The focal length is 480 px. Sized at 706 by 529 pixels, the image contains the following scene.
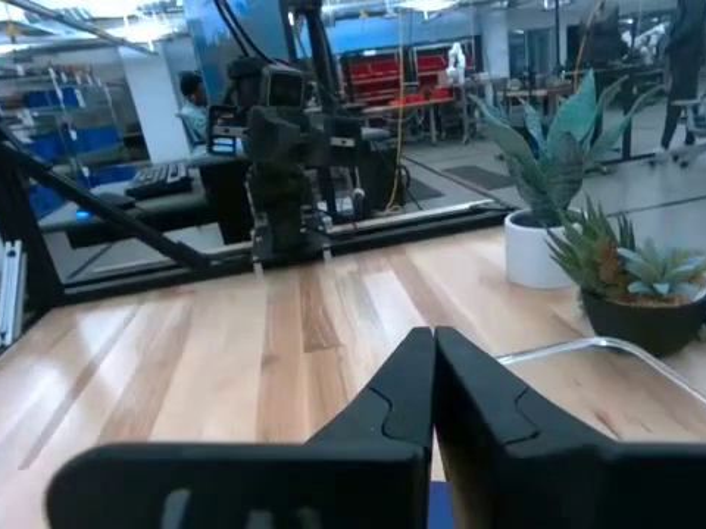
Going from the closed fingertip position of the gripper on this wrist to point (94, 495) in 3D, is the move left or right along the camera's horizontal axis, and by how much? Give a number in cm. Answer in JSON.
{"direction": "left", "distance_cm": 3.7}

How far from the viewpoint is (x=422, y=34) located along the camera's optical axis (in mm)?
4355

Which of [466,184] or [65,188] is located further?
[466,184]

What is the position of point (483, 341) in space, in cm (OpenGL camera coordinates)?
(12.7, -7.5, -45.0)

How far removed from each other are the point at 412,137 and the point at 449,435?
4808 mm

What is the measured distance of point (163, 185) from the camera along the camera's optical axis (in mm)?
1185

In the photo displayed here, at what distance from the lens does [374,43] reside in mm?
4400

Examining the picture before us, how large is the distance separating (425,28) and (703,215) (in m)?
2.827

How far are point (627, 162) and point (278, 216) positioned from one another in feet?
16.544

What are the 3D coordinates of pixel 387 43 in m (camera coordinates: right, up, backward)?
(0.329, 2.058, -4.396)

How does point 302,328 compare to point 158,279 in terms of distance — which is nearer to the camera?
point 302,328

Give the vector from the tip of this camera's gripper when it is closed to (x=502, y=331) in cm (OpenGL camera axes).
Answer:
(13.1, -4.7, -35.4)

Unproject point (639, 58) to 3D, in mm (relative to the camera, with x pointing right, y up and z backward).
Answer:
(2512, 1816, -3964)

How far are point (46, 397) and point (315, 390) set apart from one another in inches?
11.10

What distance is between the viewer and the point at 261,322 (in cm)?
57.5

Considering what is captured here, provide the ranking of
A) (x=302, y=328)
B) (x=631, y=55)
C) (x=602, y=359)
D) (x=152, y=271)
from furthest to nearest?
(x=631, y=55) > (x=152, y=271) > (x=302, y=328) > (x=602, y=359)

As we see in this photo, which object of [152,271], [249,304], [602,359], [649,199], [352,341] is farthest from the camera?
[649,199]

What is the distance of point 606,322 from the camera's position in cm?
38.3

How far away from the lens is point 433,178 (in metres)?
4.396

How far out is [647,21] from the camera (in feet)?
12.703

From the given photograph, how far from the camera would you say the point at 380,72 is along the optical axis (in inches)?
176.55

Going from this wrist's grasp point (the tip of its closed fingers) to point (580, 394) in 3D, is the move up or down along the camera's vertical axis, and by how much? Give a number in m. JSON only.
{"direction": "down", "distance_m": 0.081}

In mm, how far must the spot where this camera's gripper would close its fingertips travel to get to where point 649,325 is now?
334

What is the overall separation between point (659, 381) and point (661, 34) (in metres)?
4.758

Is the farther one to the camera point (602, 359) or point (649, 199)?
point (649, 199)

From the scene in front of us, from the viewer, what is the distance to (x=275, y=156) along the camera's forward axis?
0.545 m

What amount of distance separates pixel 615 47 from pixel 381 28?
2087mm
